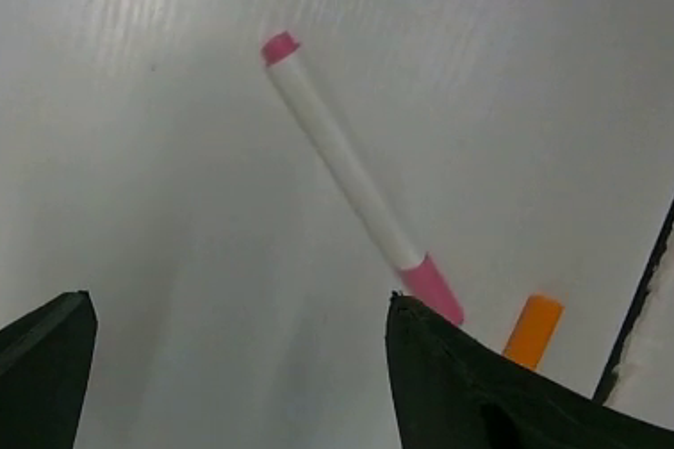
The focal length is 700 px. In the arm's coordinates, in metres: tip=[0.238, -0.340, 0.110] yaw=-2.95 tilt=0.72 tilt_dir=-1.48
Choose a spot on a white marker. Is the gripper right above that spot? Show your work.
White marker: at (287, 70)
Spot straight below the gripper: (219, 230)
Gap right in the picture ≈ 0.024 m
Gap up in the picture ≈ 0.054 m
Picture right, in the arm's axes = (cos(yaw), sin(yaw)) = (cos(-2.95), sin(-2.95)) = (-0.982, -0.190)
Picture up, in the arm's axes = (-sin(yaw), cos(yaw)) = (0.190, -0.982)
Move = gap right * picture right + gap up * picture up = 0.024 * (-0.982, -0.190) + 0.054 * (0.190, -0.982) = (-0.013, -0.058) m
New position = tip + move = (0.238, -0.340) + (-0.013, -0.058) = (0.225, -0.398) m
Length of the move = sqrt((-0.013)^2 + (-0.058)^2) = 0.059 m
Lined up (within 0.02 m)? 0.059 >= 0.02, so no
